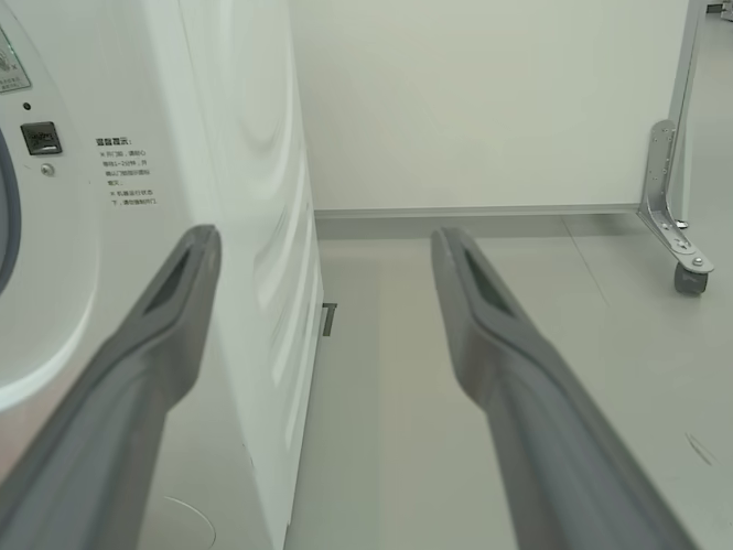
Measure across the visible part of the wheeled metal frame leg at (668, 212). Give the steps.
Actual size ≈ 27.4 cm
Opposite edges: (650, 140), (688, 293)
Size in the image = √((688 − 650)² + (293 − 140)²) = 158 px
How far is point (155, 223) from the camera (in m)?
0.355
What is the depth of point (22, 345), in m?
0.452
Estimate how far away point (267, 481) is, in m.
0.510
